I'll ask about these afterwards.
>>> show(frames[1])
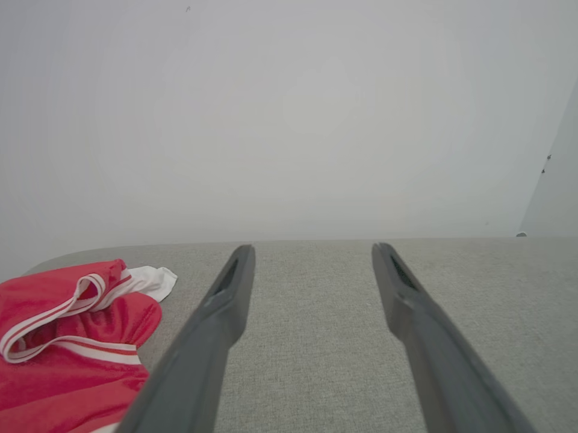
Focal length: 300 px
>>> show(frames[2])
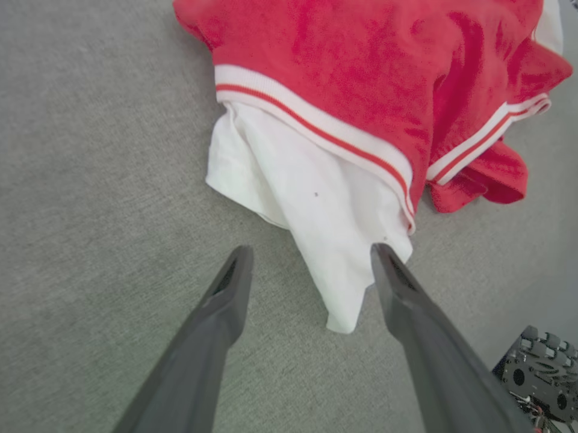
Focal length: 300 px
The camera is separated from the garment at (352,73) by 0.149 meters.
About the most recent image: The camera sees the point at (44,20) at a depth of 0.158 meters.
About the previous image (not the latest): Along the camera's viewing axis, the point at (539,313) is 0.294 meters out.
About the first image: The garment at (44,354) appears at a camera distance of 0.229 meters.
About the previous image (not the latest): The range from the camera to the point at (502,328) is 0.279 meters.
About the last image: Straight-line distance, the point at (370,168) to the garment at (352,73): 0.051 meters.
